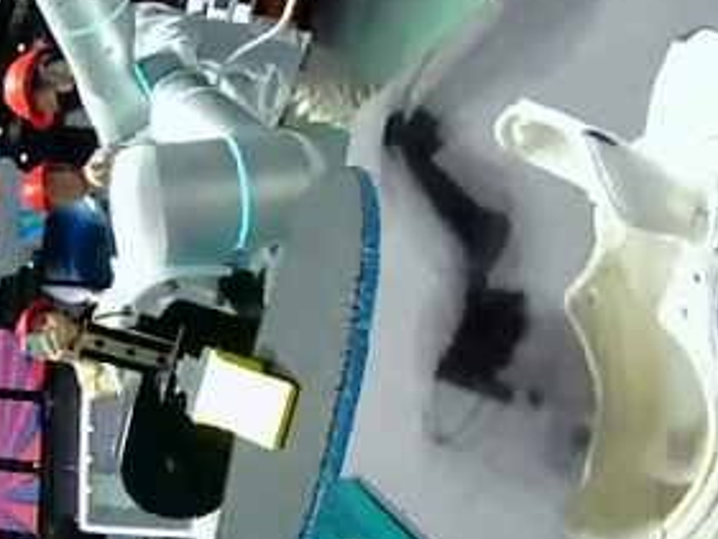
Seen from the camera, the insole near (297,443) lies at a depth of 0.148m.
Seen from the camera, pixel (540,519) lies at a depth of 0.372m.
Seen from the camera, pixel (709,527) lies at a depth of 0.180m.
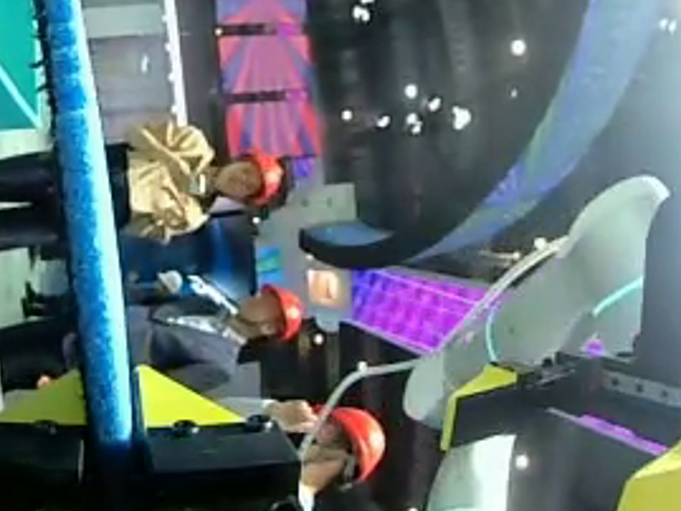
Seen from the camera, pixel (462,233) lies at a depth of 5.531m.
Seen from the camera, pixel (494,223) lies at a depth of 5.482m.
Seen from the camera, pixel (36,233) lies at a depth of 1.834m.
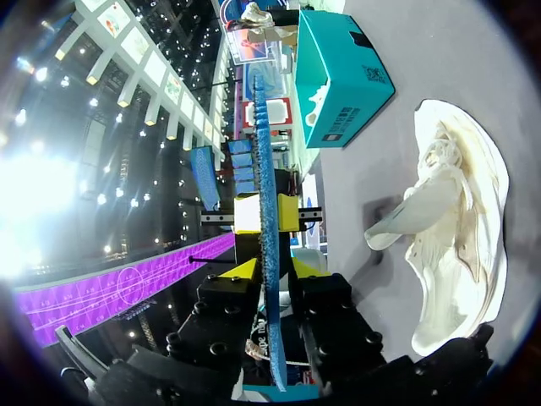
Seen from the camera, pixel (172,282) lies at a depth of 5.552m.
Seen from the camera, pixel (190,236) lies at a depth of 7.245m.
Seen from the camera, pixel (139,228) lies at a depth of 4.643m.
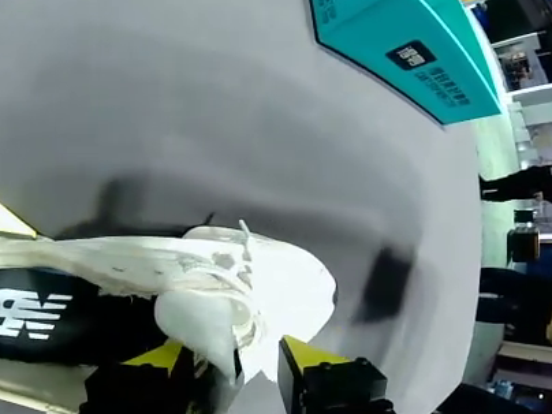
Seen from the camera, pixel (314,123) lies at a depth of 0.295m.
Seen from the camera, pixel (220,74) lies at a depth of 0.238m.
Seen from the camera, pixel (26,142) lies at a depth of 0.144m.
